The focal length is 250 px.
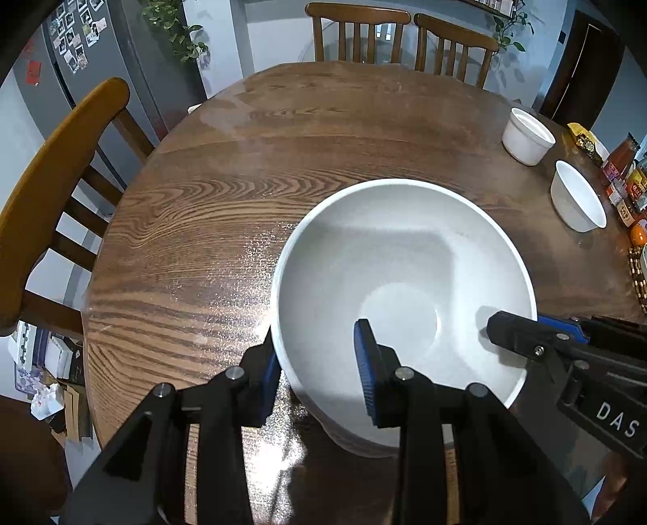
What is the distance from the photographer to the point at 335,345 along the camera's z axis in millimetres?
135

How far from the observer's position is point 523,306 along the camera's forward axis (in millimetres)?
106

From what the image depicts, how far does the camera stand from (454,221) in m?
0.138

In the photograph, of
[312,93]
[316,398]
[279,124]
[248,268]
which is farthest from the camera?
[312,93]

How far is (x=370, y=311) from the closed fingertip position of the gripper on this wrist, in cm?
3.7

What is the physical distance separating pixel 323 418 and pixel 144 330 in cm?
16.7

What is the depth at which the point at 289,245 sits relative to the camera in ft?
0.386

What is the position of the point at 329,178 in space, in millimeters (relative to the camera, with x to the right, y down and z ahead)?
(5, -82, 229)

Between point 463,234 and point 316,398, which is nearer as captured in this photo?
point 316,398

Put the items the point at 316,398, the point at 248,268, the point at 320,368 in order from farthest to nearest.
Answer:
the point at 248,268 → the point at 320,368 → the point at 316,398

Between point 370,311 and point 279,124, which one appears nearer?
point 370,311

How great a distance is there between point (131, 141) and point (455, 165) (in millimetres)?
521

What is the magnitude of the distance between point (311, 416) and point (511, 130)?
41.5cm

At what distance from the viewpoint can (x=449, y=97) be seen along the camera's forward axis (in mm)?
344

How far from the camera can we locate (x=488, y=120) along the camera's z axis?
31.5 cm

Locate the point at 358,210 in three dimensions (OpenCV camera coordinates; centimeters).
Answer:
(1.9, -3.1, 13.9)

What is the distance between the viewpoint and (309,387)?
3.83 inches

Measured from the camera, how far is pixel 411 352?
0.144m

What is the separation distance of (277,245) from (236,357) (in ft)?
0.301

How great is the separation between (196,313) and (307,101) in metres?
0.318

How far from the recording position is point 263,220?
207 millimetres

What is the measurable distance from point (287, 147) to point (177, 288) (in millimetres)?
187

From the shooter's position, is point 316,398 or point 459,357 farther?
point 459,357

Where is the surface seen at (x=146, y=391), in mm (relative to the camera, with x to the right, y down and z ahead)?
(-139, 99, 137)

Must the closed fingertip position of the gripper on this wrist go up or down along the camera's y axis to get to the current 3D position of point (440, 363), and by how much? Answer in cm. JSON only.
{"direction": "down", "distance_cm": 2.7}

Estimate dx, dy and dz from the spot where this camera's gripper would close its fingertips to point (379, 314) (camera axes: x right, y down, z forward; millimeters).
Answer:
(35, -3, 23)

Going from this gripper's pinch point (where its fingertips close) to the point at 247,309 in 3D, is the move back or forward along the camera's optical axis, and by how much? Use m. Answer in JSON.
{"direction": "forward", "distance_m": 0.040}
